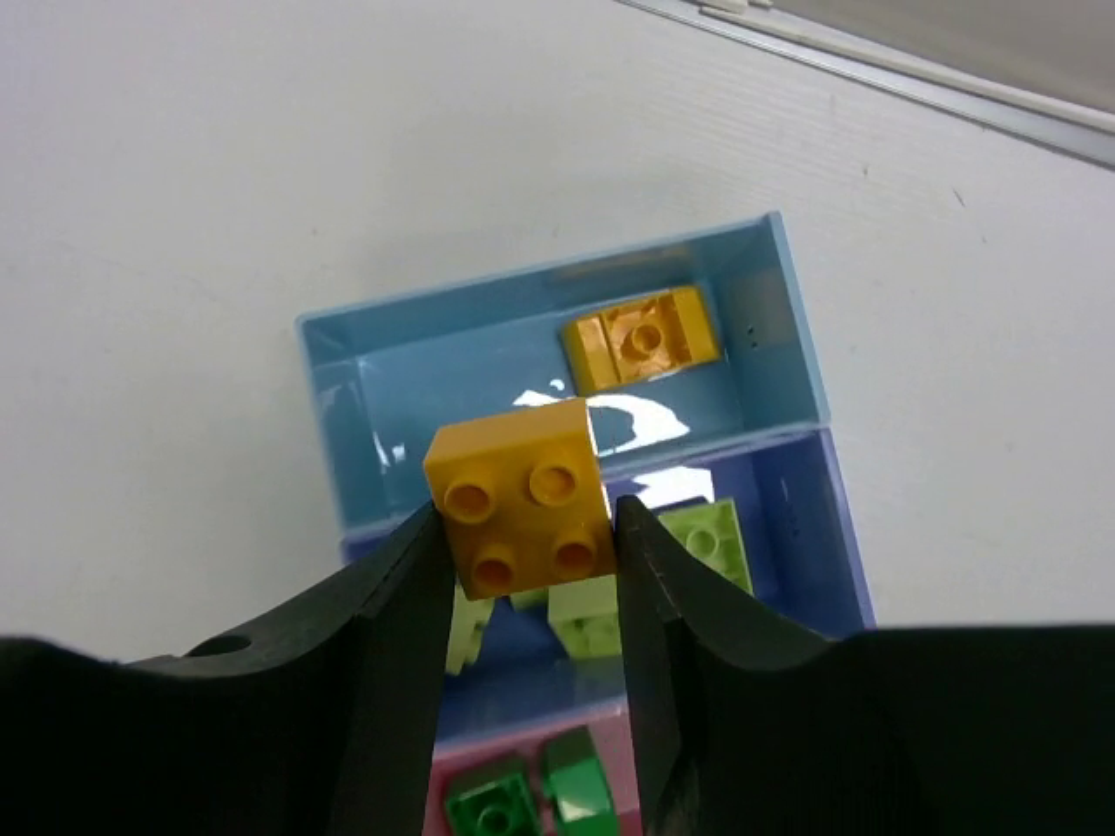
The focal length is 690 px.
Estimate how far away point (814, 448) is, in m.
0.235
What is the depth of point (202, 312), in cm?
29.5
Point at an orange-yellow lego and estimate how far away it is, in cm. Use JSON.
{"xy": [513, 478], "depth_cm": 12.7}
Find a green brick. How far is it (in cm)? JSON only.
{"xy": [490, 802], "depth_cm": 26.8}
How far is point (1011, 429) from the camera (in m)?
0.311
